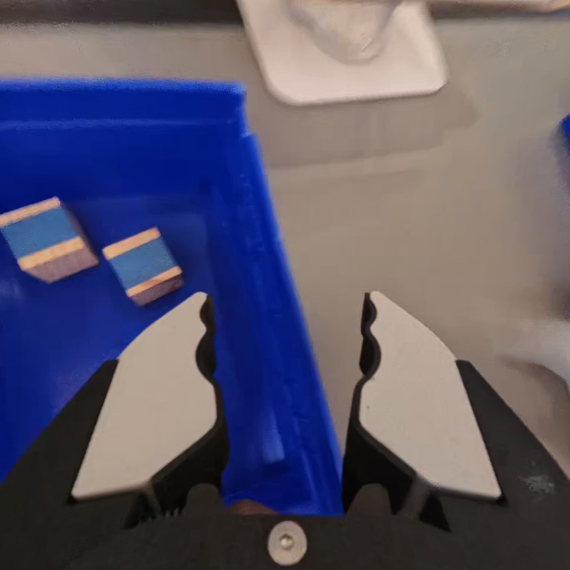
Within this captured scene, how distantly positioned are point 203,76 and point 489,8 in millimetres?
415

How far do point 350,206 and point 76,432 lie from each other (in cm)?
31.5

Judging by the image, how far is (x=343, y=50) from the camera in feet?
1.236

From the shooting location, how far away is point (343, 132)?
36.1 cm

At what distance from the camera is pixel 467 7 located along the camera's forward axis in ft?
1.508

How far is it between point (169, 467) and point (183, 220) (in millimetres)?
256

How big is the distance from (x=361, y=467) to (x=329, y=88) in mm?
386

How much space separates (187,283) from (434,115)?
347 millimetres

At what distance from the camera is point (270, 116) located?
1.126 ft

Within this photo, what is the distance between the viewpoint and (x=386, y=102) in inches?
15.20

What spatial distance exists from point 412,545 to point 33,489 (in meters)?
0.067

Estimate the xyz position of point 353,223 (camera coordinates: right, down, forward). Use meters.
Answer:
(0.070, -0.060, 0.336)

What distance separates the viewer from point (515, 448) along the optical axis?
62mm

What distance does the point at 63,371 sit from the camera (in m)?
0.239

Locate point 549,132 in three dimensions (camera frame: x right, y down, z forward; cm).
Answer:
(35.1, -19.8, 44.5)

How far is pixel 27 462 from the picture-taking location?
0.062m

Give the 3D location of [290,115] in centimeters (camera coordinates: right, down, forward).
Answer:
(0.6, -16.9, 34.9)

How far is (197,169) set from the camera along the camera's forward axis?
0.905 feet
